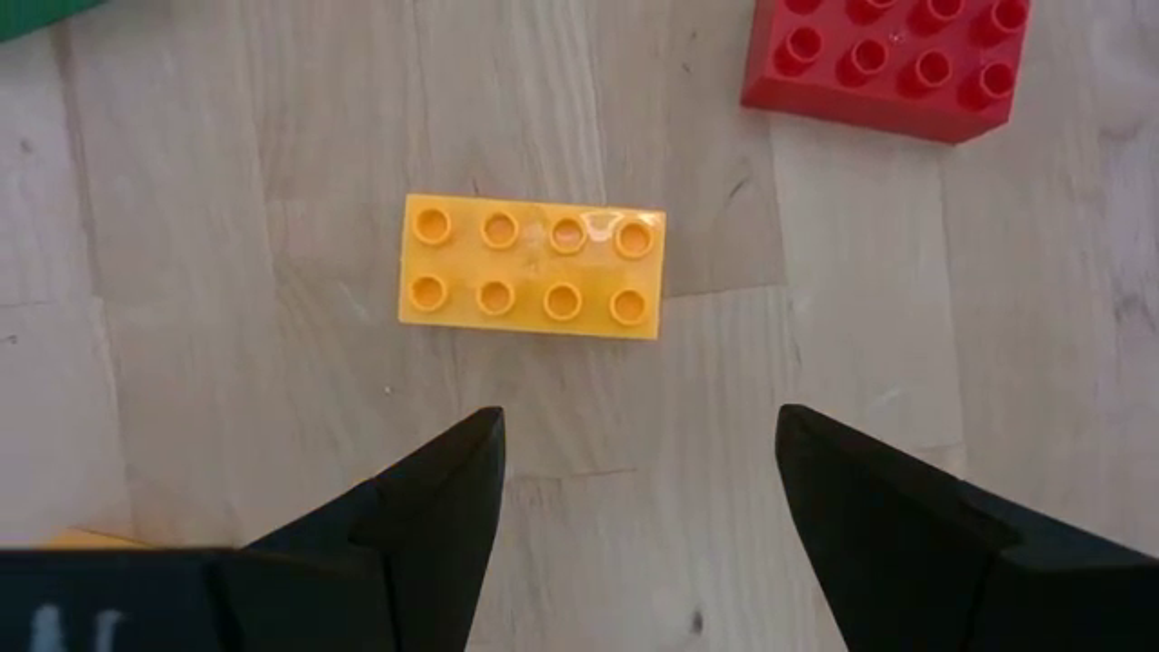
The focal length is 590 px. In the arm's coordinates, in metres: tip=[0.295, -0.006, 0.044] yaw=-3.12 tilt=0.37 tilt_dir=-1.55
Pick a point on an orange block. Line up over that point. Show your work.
Orange block: pixel (531, 268)
Where the gripper would land: (617, 399)
Error right in the picture ≈ -0.021 m
Error up in the picture ≈ 0.032 m
Picture right, in the arm's axes = (cos(yaw), sin(yaw)) = (cos(-3.12), sin(-3.12)) = (-1.000, -0.022)
Picture up, in the arm's axes = (-sin(yaw), cos(yaw)) = (0.022, -1.000)
Move = error right × picture right + error up × picture up = -0.021 × (-1.000, -0.022) + 0.032 × (0.022, -1.000) = (0.022, -0.032) m
New position = tip + move = (0.295, -0.006) + (0.022, -0.032) = (0.317, -0.038) m
Length of the move = √(0.022² + (-0.032)²) = 0.039 m
Already lined up (within 0.02 m)? 0.039 ≥ 0.02, so no
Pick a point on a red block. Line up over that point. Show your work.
Red block: pixel (890, 66)
Where the gripper would land: (617, 399)
Error right in the picture ≈ 0.067 m
Error up in the picture ≈ 0.084 m
Picture right, in the arm's axes = (cos(yaw), sin(yaw)) = (cos(-3.12), sin(-3.12)) = (-1.000, -0.022)
Picture up, in the arm's axes = (-sin(yaw), cos(yaw)) = (0.022, -1.000)
Move = error right × picture right + error up × picture up = 0.067 × (-1.000, -0.022) + 0.084 × (0.022, -1.000) = (-0.065, -0.085) m
New position = tip + move = (0.295, -0.006) + (-0.065, -0.085) = (0.230, -0.091) m
Length of the move = √((-0.065)² + (-0.085)²) = 0.107 m
Already lined up (within 0.02 m)? 0.107 ≥ 0.02, so no
